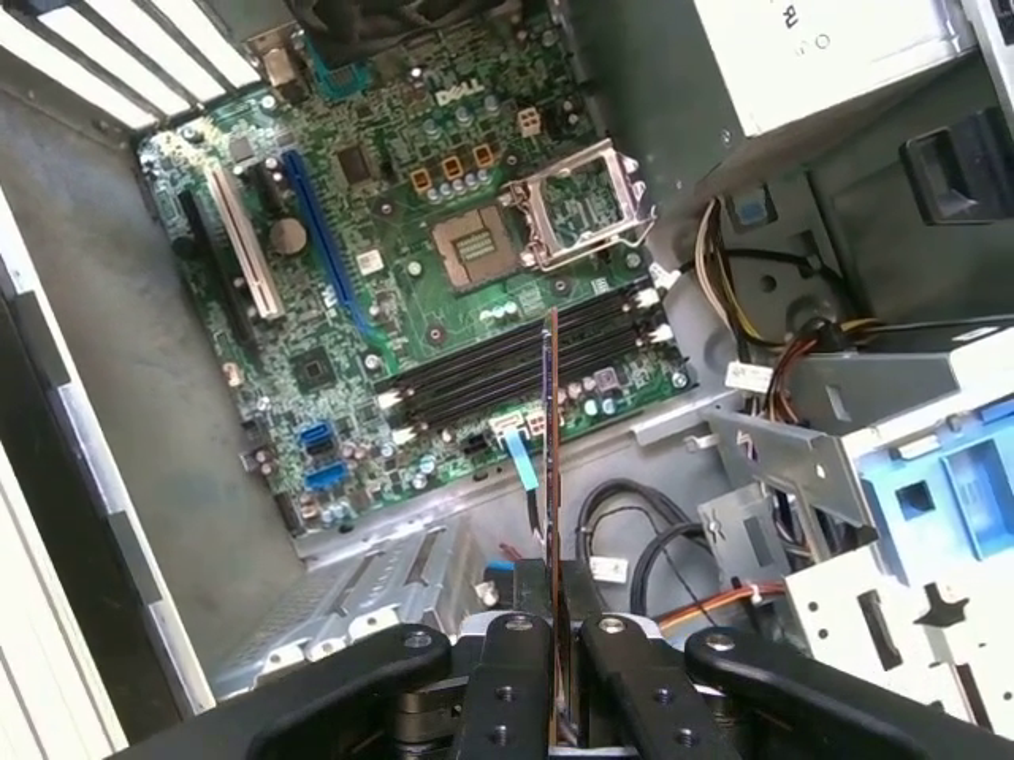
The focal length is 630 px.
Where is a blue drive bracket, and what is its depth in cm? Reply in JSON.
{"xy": [941, 499], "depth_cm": 20.1}
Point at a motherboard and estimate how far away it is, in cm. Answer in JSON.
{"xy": [382, 220], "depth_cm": 35.0}
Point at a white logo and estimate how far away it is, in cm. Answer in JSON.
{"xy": [469, 87], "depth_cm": 34.7}
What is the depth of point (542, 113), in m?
0.348
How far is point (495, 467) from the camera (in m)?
0.365
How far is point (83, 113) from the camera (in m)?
0.311
